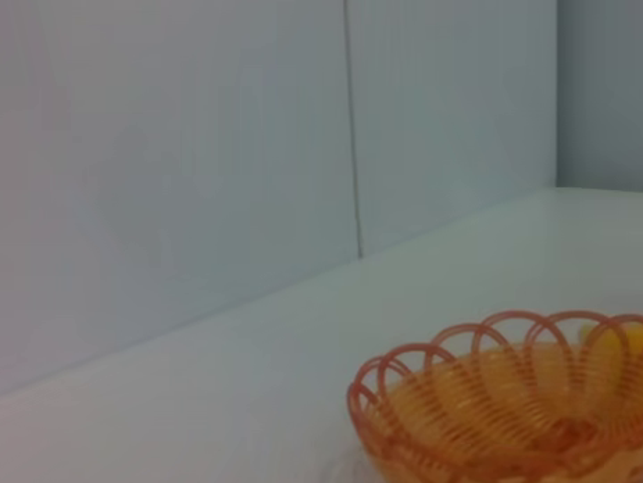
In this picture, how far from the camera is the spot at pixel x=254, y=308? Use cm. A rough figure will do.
62 cm
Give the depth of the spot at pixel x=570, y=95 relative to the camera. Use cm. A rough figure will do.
97 cm
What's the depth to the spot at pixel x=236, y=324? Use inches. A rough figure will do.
23 in
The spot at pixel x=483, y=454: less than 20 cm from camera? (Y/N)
N
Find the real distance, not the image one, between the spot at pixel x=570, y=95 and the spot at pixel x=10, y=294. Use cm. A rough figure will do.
69 cm
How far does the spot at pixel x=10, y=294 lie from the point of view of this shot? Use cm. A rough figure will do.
49 cm
